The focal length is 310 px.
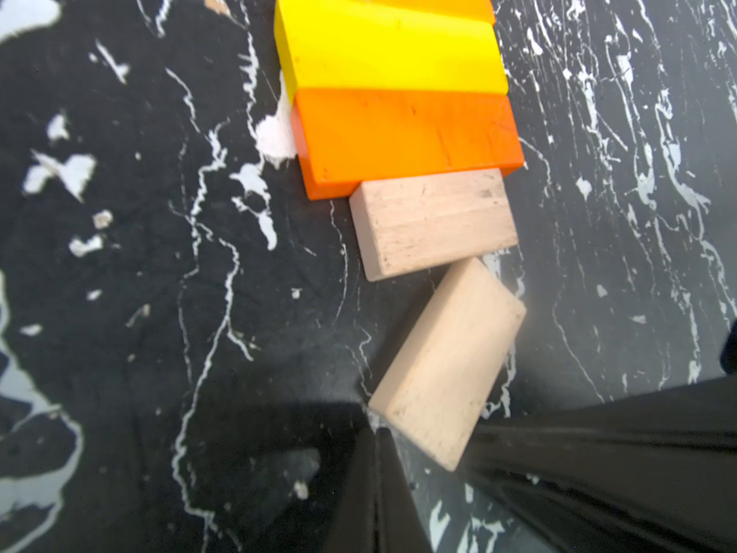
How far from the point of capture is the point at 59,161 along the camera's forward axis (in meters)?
0.082

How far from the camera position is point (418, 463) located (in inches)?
4.19

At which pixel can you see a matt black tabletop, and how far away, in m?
[135,334], 0.083 m

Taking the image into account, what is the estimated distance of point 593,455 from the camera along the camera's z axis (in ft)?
0.243

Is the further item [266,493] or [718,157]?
[718,157]

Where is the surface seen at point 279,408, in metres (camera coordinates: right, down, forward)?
(-0.026, 0.037, 0.093)

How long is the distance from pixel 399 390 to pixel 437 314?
2.5 centimetres

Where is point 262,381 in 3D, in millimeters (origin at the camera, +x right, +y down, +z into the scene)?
(-31, 29, 93)

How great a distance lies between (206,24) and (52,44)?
0.041 metres

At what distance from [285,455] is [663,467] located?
0.304ft

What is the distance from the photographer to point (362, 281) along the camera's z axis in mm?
107

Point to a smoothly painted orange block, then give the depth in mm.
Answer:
(407, 136), 102 mm

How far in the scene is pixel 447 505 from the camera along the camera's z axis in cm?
10.8

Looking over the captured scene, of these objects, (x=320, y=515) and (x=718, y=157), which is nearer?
(x=320, y=515)

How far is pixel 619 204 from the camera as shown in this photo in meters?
0.167

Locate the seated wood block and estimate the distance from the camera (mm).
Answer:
(433,223), 103 mm

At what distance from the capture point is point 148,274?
86mm

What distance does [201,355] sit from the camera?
8.8cm

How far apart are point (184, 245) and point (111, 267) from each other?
0.69 inches
